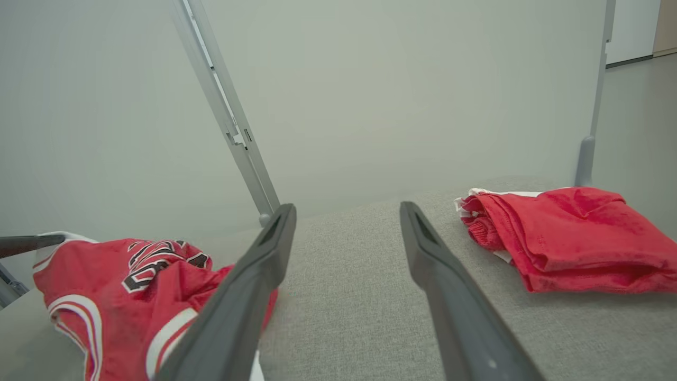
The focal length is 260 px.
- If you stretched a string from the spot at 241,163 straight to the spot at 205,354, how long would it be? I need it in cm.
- Approx. 75.9 centimeters
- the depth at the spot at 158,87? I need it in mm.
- Approx. 669 millimeters
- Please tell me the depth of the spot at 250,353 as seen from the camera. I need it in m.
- Approx. 0.065 meters
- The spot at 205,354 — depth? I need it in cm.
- Approx. 5.5 centimeters
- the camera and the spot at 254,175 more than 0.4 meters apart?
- Yes
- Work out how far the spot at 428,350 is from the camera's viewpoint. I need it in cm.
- Approx. 21.2 centimeters
